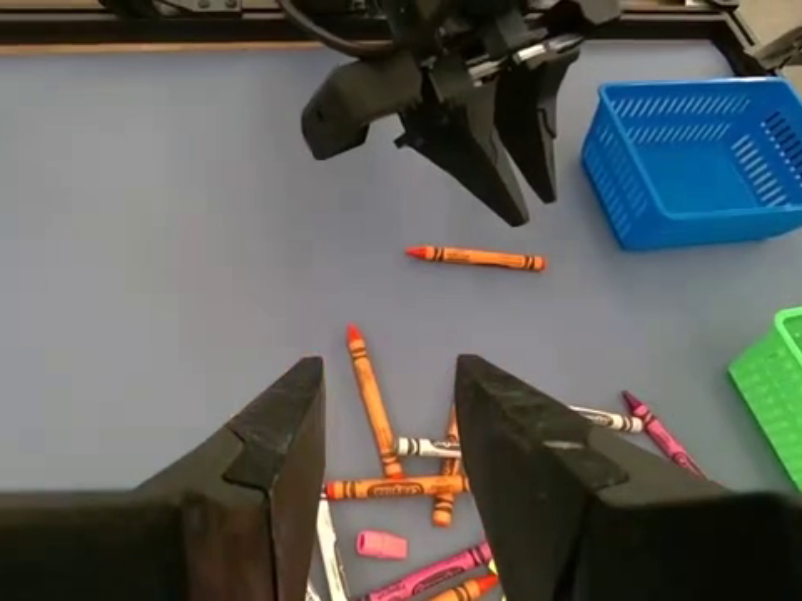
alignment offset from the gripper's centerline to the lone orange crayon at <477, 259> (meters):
right: 0.080, down: 0.044
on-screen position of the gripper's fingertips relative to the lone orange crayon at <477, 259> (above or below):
below
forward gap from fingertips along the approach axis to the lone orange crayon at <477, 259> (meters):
0.243
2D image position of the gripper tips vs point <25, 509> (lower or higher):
higher
